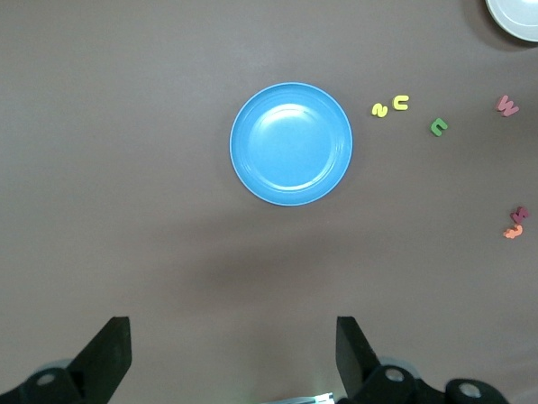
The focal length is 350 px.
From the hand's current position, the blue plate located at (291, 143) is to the right.
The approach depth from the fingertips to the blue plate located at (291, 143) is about 43 centimeters.
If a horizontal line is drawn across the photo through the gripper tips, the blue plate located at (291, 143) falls above it.
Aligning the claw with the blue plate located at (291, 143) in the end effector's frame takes 7 centimeters right and 10 centimeters up.
